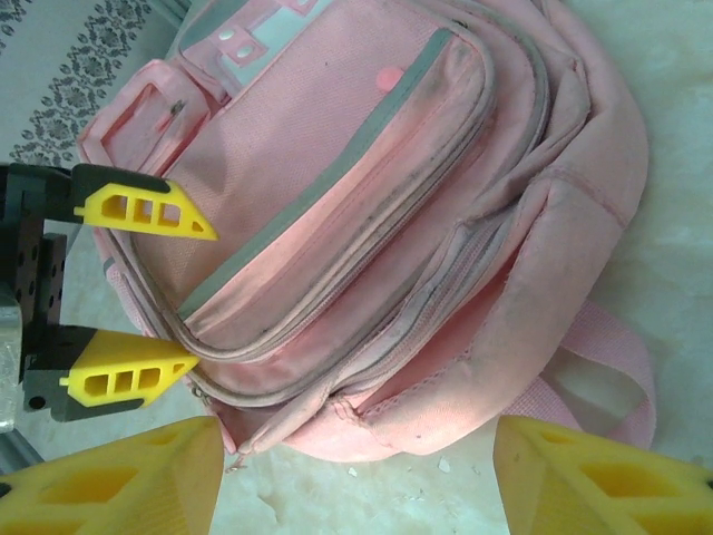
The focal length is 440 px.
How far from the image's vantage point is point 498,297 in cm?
18.0

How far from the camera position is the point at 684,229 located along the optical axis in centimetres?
19.4

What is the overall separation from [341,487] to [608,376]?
150 millimetres

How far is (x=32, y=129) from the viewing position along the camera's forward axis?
645mm

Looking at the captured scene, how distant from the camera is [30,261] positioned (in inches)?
7.33

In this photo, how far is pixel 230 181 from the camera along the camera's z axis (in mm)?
261

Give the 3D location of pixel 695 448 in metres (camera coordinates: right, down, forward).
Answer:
(0.128, 0.067, 0.164)

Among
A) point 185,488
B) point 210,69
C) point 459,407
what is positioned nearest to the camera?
point 185,488

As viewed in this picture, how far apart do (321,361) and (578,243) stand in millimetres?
124

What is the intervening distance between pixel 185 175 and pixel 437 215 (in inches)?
6.37

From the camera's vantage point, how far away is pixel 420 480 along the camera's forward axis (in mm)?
219

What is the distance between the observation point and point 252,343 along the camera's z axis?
217mm

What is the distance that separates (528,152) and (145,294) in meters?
0.216

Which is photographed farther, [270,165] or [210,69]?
[210,69]

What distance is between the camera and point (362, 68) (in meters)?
0.247

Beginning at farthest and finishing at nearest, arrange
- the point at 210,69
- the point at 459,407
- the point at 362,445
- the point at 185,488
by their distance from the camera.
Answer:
the point at 210,69, the point at 362,445, the point at 459,407, the point at 185,488

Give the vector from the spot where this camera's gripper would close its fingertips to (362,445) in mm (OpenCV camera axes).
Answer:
(2, 44, 107)

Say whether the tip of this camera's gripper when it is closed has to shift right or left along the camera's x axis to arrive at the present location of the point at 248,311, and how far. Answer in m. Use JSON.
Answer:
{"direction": "left", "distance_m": 0.056}

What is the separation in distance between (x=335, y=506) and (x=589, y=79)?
0.255m

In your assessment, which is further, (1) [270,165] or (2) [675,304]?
(1) [270,165]

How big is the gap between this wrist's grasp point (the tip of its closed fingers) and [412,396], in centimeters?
8.7

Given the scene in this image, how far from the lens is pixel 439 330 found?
7.27 inches

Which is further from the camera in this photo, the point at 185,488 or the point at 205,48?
the point at 205,48

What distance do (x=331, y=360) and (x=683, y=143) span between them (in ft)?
0.648

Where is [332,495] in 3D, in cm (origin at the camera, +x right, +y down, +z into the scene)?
(-1.4, 12.5, 24.4)

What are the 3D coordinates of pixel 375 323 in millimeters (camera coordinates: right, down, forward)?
(9, 24, 204)

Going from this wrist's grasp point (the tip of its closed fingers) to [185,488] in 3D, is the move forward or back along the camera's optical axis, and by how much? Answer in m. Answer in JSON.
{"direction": "back", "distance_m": 0.019}
